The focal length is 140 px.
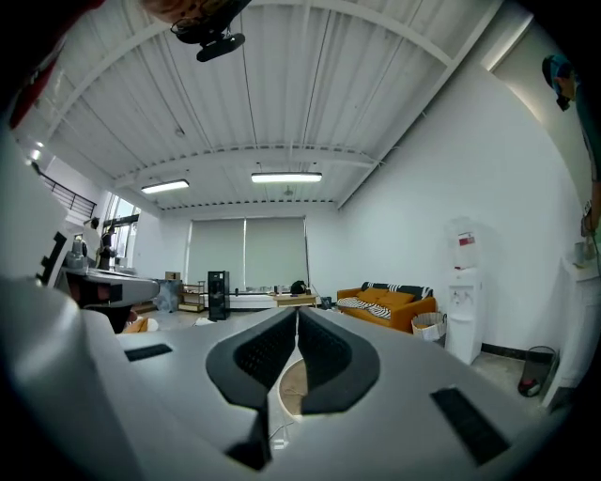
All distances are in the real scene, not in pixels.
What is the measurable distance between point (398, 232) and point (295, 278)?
2652 mm

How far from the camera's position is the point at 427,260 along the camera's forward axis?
4.522 ft

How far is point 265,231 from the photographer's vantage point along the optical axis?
3.832 m

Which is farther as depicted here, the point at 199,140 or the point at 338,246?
the point at 338,246

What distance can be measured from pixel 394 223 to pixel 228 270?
386.5 centimetres

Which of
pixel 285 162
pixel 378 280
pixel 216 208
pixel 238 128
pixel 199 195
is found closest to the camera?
pixel 238 128

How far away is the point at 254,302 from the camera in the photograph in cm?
323.9

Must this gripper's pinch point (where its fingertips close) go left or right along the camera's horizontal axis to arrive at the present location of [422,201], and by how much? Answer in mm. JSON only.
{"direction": "right", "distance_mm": 1541}

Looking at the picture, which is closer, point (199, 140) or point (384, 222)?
point (199, 140)

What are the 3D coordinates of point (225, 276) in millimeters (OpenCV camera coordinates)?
(-1586, 785, 2780)

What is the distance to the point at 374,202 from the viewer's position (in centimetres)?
245.7

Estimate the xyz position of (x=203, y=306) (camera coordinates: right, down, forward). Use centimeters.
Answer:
(-243.9, 168.5, 297.7)

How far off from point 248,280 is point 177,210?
3.090 meters

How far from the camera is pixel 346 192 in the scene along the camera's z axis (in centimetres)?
330.1

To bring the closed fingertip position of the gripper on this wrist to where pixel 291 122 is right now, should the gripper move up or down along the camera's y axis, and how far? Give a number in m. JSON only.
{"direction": "up", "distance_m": 1.605}

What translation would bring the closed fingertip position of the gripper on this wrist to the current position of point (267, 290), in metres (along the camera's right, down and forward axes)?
(-0.852, 1.273, 3.422)

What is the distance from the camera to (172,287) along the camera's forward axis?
2673 millimetres

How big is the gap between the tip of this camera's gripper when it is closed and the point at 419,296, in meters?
2.067

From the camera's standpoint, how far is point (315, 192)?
11.198 ft

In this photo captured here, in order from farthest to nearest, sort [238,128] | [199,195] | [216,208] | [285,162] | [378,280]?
[216,208] > [199,195] > [378,280] > [285,162] > [238,128]

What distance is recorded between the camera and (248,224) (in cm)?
381.6

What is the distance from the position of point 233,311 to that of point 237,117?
3.855 metres

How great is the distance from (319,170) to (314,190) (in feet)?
2.413

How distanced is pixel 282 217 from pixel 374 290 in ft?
9.525

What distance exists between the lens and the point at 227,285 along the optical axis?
2.883m

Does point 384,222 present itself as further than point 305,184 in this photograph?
No

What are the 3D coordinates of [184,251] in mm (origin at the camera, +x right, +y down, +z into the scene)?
(-3224, 318, 3314)
